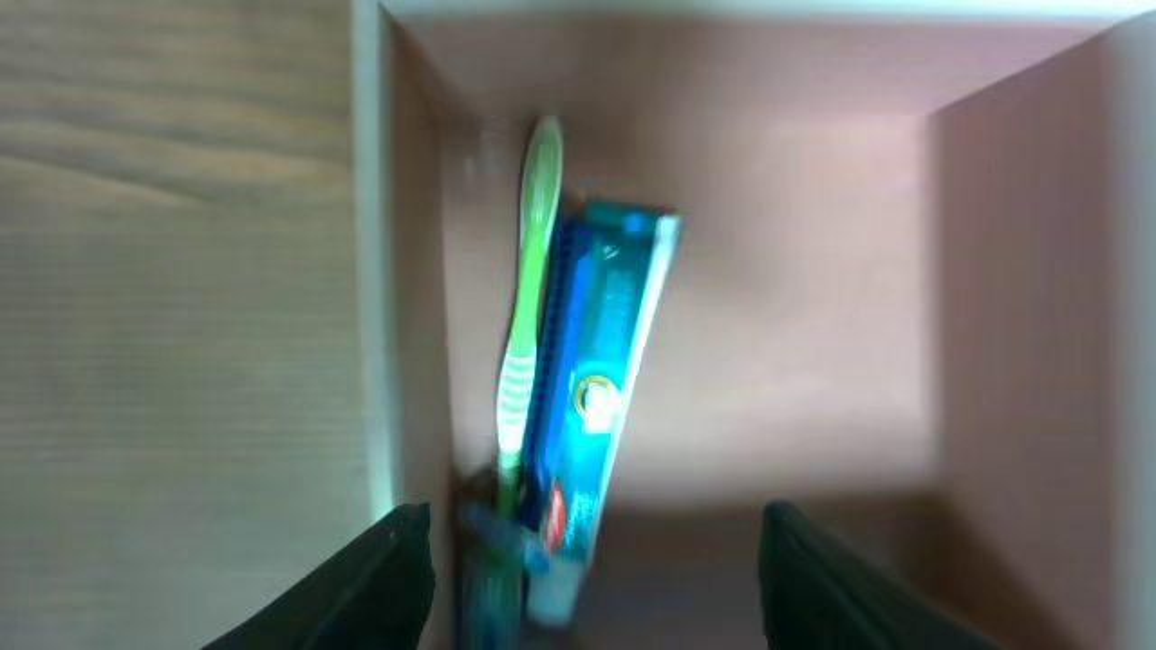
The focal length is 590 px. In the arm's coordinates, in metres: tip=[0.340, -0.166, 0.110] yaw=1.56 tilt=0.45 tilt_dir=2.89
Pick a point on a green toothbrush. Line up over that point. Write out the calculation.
Green toothbrush: at (544, 154)
Going straight down, the gripper lands at: (544, 422)
Offset right in the picture ≈ 0.000 m
Offset up in the picture ≈ 0.090 m
Picture right, in the arm's axes = (cos(yaw), sin(yaw)) = (cos(1.56), sin(1.56)) = (0.011, 1.000)
Picture up, in the arm's axes = (-sin(yaw), cos(yaw)) = (-1.000, 0.011)
Move = offset right × picture right + offset up × picture up = 0.000 × (0.011, 1.000) + 0.090 × (-1.000, 0.011) = (-0.090, 0.001) m
New position = tip + move = (0.340, -0.166) + (-0.090, 0.001) = (0.250, -0.165) m
Length of the move = √((-0.090)² + 0.001²) = 0.090 m
Lined up before the move (within 0.02 m)? 0.090 ≥ 0.02, so no
